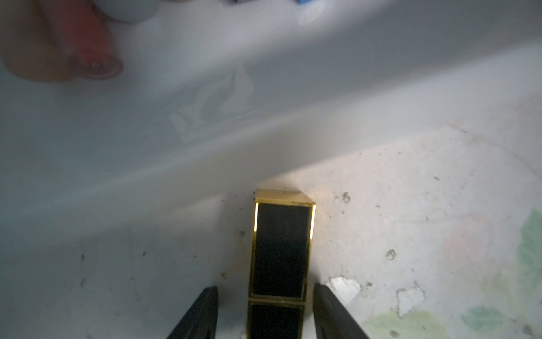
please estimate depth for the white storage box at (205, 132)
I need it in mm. 85
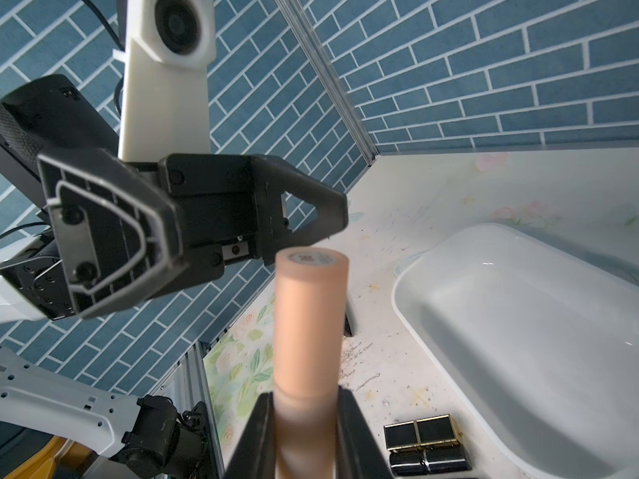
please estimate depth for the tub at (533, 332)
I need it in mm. 318
